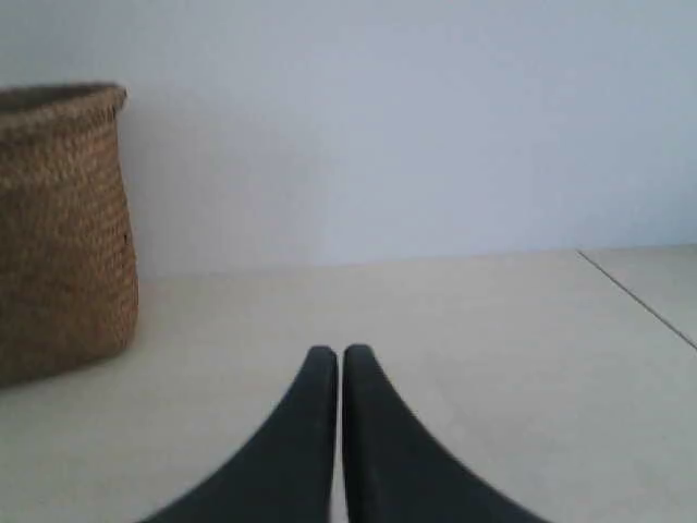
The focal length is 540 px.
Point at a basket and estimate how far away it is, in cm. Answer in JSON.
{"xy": [60, 229], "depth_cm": 45.2}
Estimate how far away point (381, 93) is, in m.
0.598
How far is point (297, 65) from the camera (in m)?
0.578
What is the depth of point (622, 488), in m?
0.359
